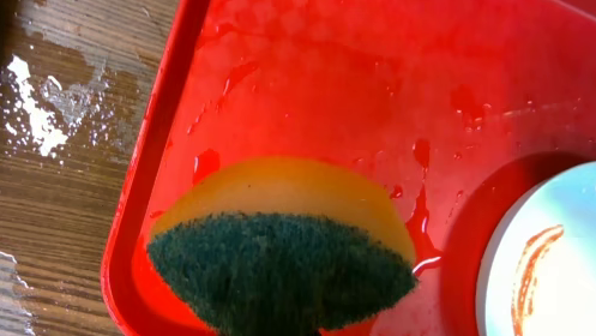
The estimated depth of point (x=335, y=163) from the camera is 242 mm.
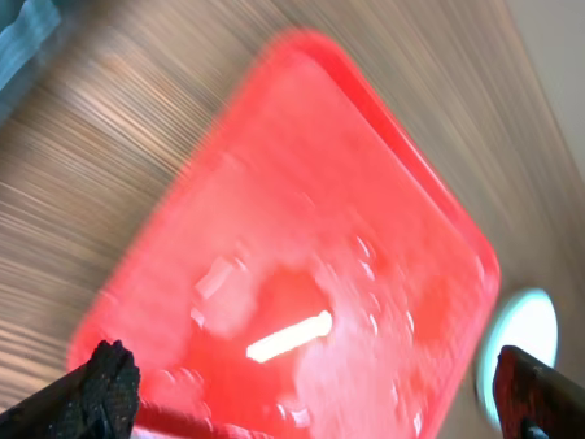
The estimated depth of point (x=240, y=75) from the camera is 291 mm.
